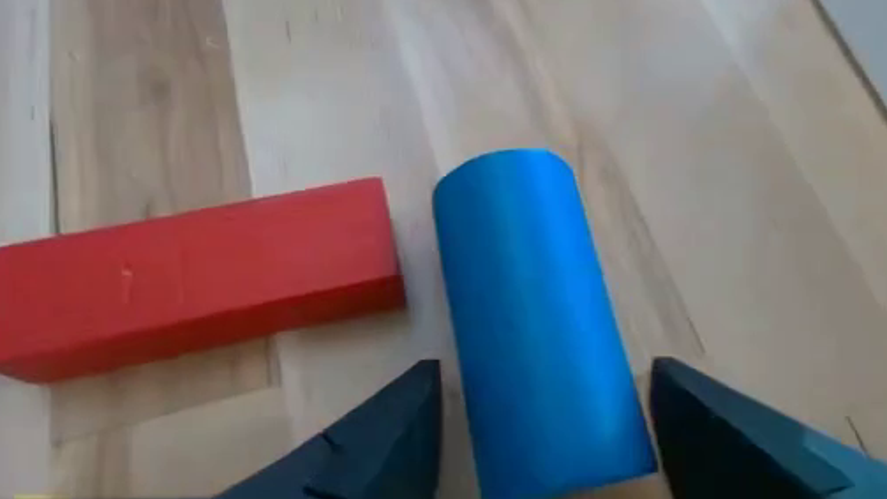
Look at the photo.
Operator: Would the gripper, opening to 50 mm, be wide enough for the blue cylinder? True or false?
Robot: True
Operator: To get to the red bar, what vertical direction in the photo does the blue cylinder need to move in?
Robot: Up
Operator: Someone wants to drag the red bar to the blue cylinder. Do they drag it right or left in the picture?
Robot: Right
